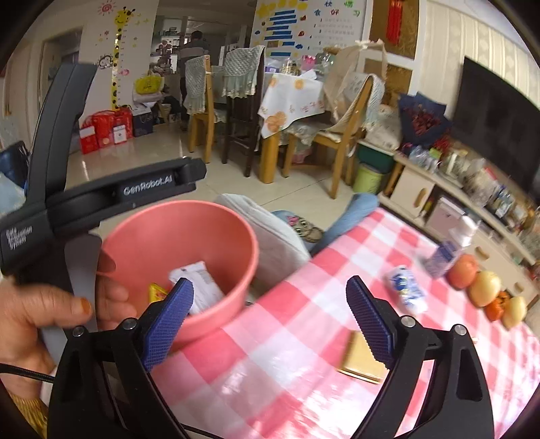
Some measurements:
How much distance separates the camera from the bin @ (203,247)? [cm] Use a full sentence.
The range from the camera to the bin @ (203,247) is 35.3 cm.
How long would a straight line from the grey cushion @ (270,236) to the bin @ (203,247) be? [cm] Use a full sentence.
The direct distance between the grey cushion @ (270,236) and the bin @ (203,247) works out to 12.1 cm.
how far is it the crumpled blue-white wrapper @ (407,289) to the flat tan card @ (363,360)
[cm] Use a full sentence.
In the real scene, the crumpled blue-white wrapper @ (407,289) and the flat tan card @ (363,360) are separated by 13.7 cm, point to point.
Looking at this photo, what's the depth of the green pail @ (368,179)? [cm] Use a full sentence.
The picture puts the green pail @ (368,179) at a depth of 142.6 cm.
From the camera, how far is the spot at (289,310)? [cm] Use a full sentence.
The spot at (289,310) lies at roughly 24.7 cm from the camera.
Camera distance of the flat tan card @ (363,360)? [cm] Use a full sentence.
Relative to the camera, the flat tan card @ (363,360) sits at a depth of 18.7 cm.
Nearer to camera: the spot at (439,160), or the grey cushion @ (270,236)? Use a full sentence.
Between the spot at (439,160) and the grey cushion @ (270,236), the one closer to the camera is the grey cushion @ (270,236).
When you look at this picture and think about how far things are from the camera, which would you say is nearer, the crumpled blue-white wrapper @ (407,289) or the spot at (143,119)? Use a full sentence.
Of the crumpled blue-white wrapper @ (407,289) and the spot at (143,119), the one in front from the camera's view is the crumpled blue-white wrapper @ (407,289).
